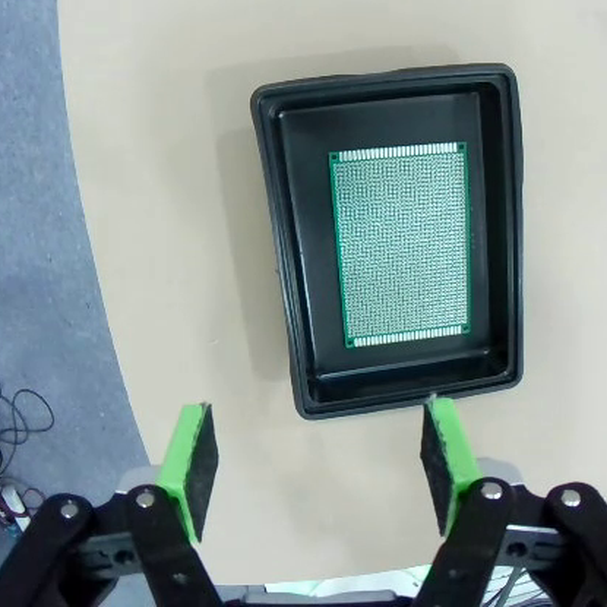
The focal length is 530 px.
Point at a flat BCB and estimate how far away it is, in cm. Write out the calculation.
Position in the image: (402, 243)
Endpoints: (336, 250), (470, 238)
Apparent span = √((470 - 336)² + (250 - 238)²) = 135 px
Real span ≈ 8.0 cm
Depth = focal length · real span / apparent span = 530 · 8.0 / 135 = 31.4 cm
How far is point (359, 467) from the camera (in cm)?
35.3
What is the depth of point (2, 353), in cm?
124.0
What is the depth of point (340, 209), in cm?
29.6
